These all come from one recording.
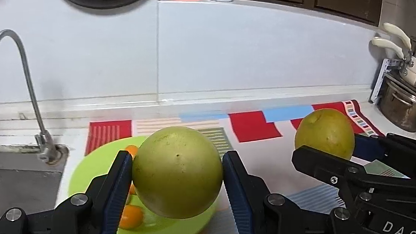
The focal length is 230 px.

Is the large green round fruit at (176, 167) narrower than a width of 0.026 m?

no

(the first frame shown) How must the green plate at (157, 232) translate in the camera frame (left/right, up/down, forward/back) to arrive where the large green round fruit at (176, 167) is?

right by 0.024 m / up by 0.138 m / back by 0.154 m

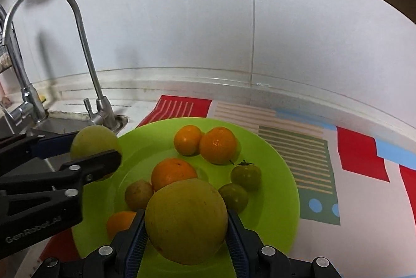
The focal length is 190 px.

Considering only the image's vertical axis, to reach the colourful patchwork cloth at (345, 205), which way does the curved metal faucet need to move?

down

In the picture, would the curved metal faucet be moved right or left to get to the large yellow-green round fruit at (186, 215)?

right

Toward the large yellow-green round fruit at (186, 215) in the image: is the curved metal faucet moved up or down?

down

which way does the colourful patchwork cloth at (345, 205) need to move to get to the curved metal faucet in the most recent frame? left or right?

left

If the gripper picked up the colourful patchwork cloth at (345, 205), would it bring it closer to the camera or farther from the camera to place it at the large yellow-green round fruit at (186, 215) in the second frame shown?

closer

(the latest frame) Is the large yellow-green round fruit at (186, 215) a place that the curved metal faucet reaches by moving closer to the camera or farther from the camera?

closer

